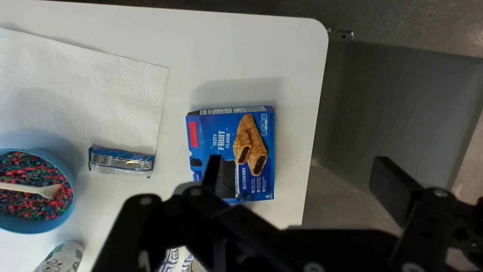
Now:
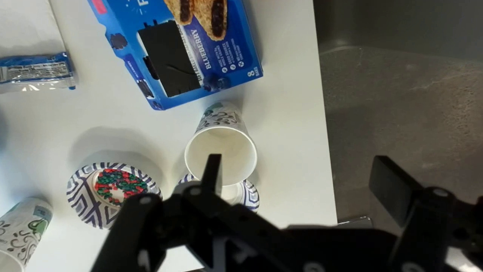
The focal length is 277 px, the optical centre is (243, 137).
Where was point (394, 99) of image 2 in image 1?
[340, 196]
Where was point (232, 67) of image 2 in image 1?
[258, 191]
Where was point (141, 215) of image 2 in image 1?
on the gripper
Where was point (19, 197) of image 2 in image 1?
[61, 238]
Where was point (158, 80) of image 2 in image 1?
hidden
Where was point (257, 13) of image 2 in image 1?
[278, 160]
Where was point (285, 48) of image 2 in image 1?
[288, 181]
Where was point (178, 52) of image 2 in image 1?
[230, 177]
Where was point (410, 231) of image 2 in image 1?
on the gripper
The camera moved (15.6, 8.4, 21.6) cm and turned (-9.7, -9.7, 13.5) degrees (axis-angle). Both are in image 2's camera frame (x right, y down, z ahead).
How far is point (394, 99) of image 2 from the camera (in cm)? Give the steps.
Match in image 1: (340, 196)
Lens distortion: small
With the camera's turn undone = (340, 196) rotated by (9.7, 9.7, -13.5) degrees = (401, 120)
Shift in y = 120 - 99 = 21 px
Pixels from centre = 120 - 137 = -17 px
Depth = (focal length × move down - pixels from centre × move ahead) / shift = (277 × 8.4 - (-17) × 21.6) / 21 = (2326.8 - (-367.2)) / 21 = 2694 / 21 = 128.3 cm
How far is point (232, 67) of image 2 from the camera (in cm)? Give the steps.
Match in image 1: (258, 191)
Lens distortion: small
With the camera's turn undone = (258, 191) rotated by (9.7, 9.7, -13.5) degrees = (312, 134)
Shift in x = 312 - 232 = 80 px
Pixels from centre = 312 - 243 = 69 px
Depth = (focal length × move right - pixels from centre × move ahead) / shift = (277 × 15.6 - 69 × 21.6) / 80 = (4321.2 - 1490.4) / 80 = 2830.8 / 80 = 35.4 cm
